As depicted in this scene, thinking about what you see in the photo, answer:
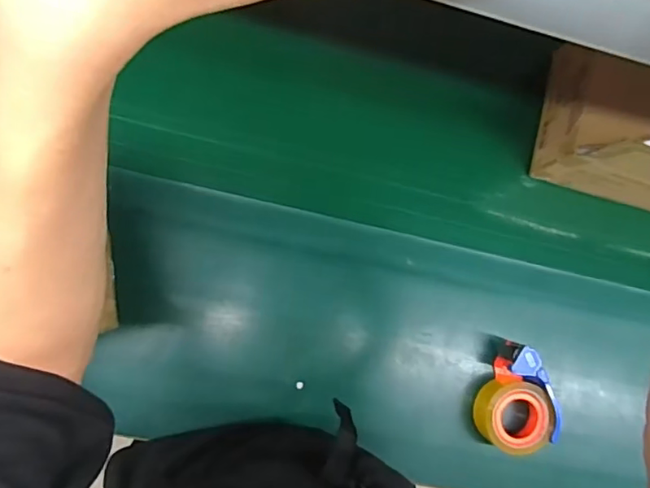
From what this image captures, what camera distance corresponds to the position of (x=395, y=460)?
2.446ft

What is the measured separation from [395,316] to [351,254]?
110 mm

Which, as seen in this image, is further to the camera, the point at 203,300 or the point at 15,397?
the point at 203,300

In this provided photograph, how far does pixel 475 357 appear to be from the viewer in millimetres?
771

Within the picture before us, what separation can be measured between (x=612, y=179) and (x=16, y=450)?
0.699 meters

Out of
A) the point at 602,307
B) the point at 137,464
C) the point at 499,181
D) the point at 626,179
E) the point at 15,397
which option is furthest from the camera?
the point at 499,181

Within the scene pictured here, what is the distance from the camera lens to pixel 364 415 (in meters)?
0.758

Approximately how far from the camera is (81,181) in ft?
0.694

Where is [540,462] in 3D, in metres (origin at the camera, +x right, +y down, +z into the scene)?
(0.318, 0.322, 0.765)

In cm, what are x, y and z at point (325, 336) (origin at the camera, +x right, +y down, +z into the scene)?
(0.1, 13.6, 77.9)

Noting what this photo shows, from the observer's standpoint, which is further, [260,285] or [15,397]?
[260,285]

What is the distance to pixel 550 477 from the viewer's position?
2.490ft

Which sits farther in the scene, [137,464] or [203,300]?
[203,300]

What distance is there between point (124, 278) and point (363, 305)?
0.331m

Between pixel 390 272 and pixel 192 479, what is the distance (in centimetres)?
38.9

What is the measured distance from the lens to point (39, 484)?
0.862 feet

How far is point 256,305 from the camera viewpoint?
0.785 metres

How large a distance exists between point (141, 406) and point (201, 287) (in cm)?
18.3

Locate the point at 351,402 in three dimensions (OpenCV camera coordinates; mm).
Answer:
(38, 229, 763)

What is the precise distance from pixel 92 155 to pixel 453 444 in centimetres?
68.6

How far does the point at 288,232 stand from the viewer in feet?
2.557

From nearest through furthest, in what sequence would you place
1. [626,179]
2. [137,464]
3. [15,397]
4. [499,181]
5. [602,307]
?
[15,397] → [137,464] → [626,179] → [602,307] → [499,181]

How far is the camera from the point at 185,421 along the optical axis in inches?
29.96
